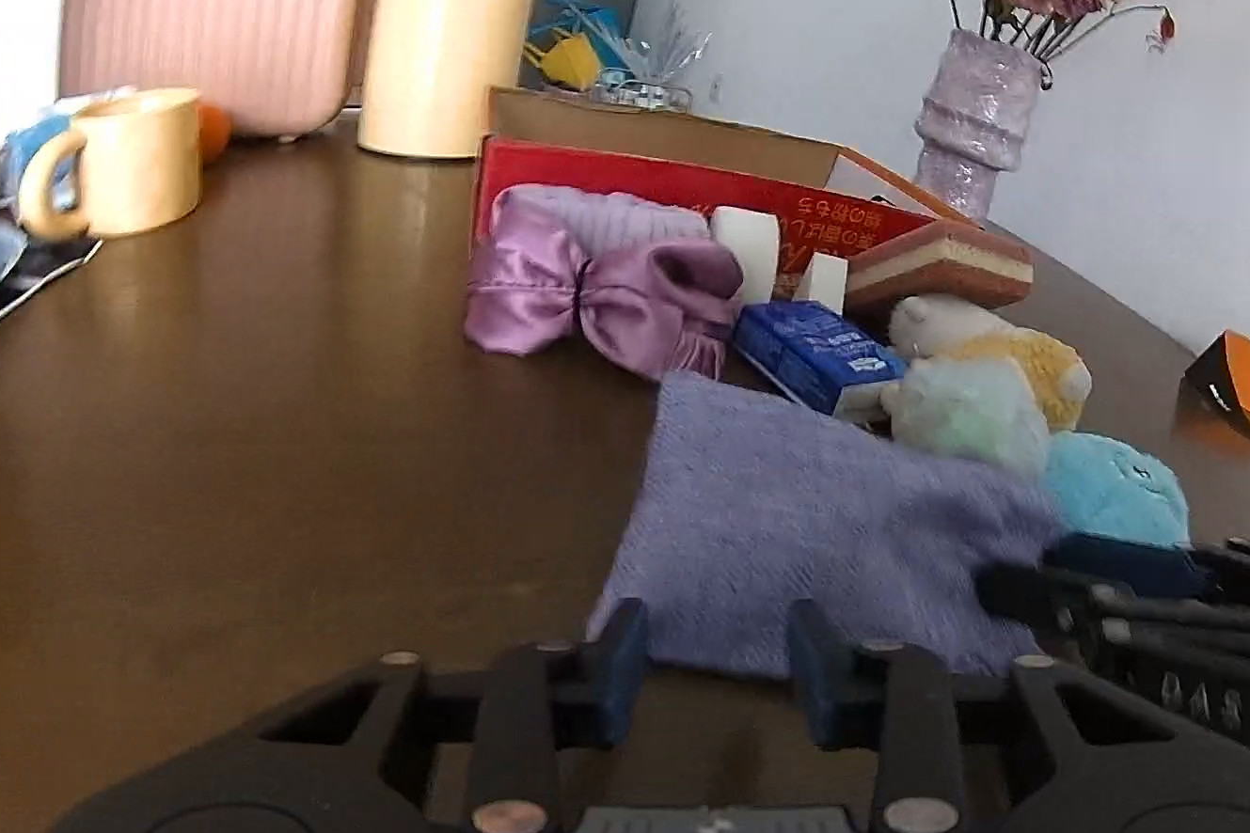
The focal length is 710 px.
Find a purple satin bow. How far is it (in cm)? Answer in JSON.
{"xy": [657, 310], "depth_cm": 28.0}
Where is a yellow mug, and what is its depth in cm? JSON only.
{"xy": [140, 174], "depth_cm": 29.2}
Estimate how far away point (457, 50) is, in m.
0.477
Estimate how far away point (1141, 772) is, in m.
0.058
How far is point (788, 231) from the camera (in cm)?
40.5
